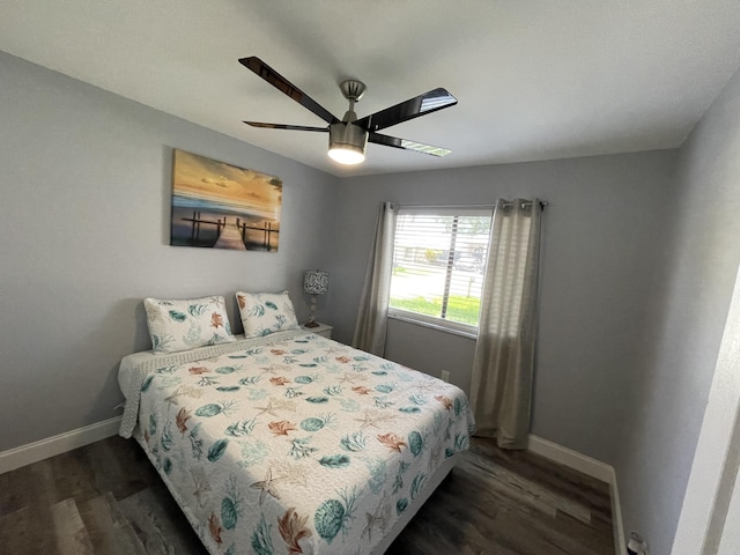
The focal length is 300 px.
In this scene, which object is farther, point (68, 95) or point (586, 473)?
point (586, 473)

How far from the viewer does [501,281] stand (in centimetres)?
247

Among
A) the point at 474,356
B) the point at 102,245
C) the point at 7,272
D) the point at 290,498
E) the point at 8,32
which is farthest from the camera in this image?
the point at 474,356

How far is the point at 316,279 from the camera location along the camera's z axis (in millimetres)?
3203

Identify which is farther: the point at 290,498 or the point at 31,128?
the point at 31,128

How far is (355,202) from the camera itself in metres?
3.44

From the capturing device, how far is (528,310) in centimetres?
234

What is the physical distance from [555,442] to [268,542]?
2.25 metres

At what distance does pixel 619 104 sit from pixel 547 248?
1.07m

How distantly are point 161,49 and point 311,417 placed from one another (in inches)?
74.9

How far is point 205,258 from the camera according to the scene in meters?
2.48

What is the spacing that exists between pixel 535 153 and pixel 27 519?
369cm

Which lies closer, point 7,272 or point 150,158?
point 7,272

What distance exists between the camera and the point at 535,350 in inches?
92.9

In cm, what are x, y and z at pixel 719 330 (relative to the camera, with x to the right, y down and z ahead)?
(110, 16, 93)

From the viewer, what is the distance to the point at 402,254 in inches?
124

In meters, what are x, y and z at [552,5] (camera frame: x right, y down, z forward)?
(0.59, -0.89, 0.96)

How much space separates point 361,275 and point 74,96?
8.43ft

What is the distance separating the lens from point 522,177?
2.43 m

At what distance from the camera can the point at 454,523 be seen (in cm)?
166

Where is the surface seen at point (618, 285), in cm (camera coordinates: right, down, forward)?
(173, 5, 206)

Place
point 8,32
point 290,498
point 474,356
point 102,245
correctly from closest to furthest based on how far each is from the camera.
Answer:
point 290,498
point 8,32
point 102,245
point 474,356

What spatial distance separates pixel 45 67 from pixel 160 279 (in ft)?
4.38
